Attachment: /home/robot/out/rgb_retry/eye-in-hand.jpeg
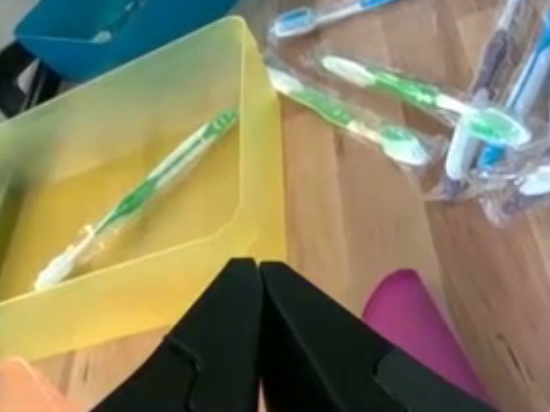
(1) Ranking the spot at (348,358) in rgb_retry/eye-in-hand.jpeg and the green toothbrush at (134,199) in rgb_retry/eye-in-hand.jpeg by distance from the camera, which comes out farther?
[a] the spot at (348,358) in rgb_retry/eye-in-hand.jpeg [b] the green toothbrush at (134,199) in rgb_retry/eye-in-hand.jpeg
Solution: [b] the green toothbrush at (134,199) in rgb_retry/eye-in-hand.jpeg
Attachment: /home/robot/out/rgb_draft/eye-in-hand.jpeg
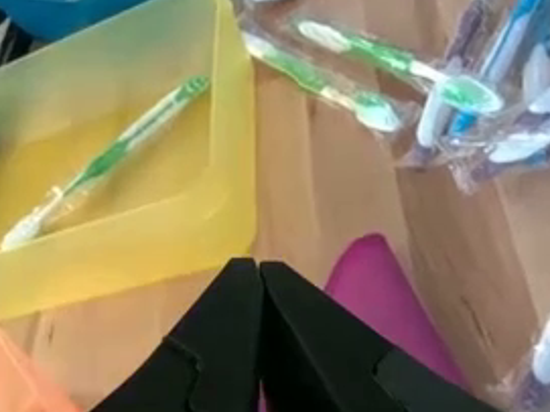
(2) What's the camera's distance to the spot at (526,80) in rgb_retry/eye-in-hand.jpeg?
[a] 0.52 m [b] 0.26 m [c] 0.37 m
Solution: [c] 0.37 m
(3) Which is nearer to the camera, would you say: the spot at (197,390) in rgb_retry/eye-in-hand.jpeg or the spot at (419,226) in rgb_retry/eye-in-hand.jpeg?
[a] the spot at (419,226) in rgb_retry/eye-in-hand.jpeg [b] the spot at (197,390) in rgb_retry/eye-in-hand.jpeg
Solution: [b] the spot at (197,390) in rgb_retry/eye-in-hand.jpeg
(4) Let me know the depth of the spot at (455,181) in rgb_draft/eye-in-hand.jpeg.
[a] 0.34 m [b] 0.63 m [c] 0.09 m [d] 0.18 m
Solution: [a] 0.34 m
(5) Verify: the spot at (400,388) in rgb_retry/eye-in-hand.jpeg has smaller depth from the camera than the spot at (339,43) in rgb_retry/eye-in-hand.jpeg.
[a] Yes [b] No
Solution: [a] Yes
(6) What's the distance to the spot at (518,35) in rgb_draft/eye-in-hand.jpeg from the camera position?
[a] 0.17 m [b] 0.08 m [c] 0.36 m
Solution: [c] 0.36 m
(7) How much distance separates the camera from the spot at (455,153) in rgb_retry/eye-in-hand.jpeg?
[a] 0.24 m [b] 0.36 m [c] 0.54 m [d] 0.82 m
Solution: [b] 0.36 m
